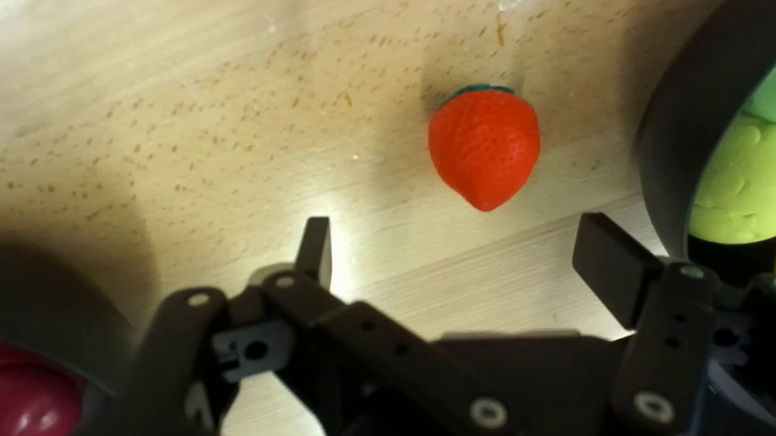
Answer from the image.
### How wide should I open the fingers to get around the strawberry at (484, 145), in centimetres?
About 4.4 cm.

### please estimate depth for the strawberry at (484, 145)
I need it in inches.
The strawberry at (484, 145) sits about 6.4 in away.

